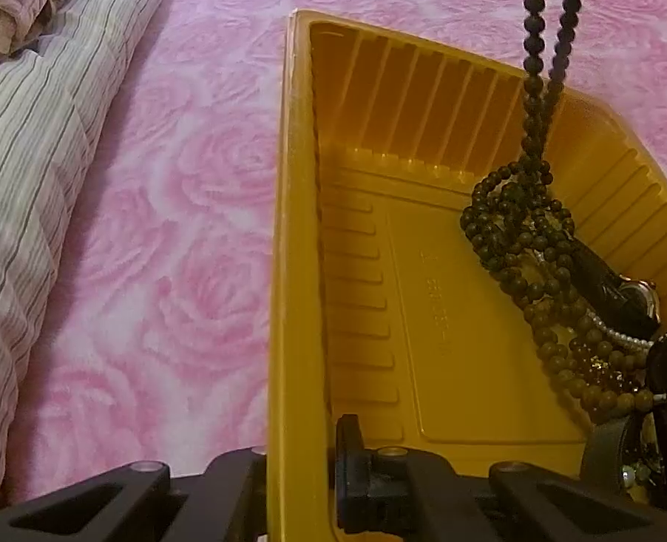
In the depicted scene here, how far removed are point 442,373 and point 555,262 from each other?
0.084 m

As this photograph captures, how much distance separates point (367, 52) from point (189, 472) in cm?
21.4

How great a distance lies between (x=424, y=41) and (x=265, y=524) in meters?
0.240

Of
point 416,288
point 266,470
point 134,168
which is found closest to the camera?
point 266,470

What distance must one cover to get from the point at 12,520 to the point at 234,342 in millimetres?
207

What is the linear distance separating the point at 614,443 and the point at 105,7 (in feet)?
1.852

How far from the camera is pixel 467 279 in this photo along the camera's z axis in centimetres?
24.8

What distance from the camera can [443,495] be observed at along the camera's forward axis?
84 millimetres

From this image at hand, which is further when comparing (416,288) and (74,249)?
(74,249)

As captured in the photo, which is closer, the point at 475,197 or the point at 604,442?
the point at 604,442

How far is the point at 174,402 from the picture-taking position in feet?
0.834

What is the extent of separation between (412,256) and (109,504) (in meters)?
0.190

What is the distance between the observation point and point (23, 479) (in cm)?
23.2

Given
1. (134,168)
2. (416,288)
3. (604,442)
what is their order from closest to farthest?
(604,442)
(416,288)
(134,168)

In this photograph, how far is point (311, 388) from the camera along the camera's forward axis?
4.52 inches

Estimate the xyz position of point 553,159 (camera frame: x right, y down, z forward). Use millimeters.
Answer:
(127, -65, 296)

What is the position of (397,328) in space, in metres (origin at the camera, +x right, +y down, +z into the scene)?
(0.025, 0.023, 0.215)

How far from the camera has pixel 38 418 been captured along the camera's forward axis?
0.839 feet

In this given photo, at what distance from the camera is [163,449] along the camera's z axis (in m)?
0.238

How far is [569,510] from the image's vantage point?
0.079 meters

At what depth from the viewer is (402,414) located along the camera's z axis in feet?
0.618

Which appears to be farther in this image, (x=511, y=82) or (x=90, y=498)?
(x=511, y=82)

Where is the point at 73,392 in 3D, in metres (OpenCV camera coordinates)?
(-0.139, 0.063, 0.265)
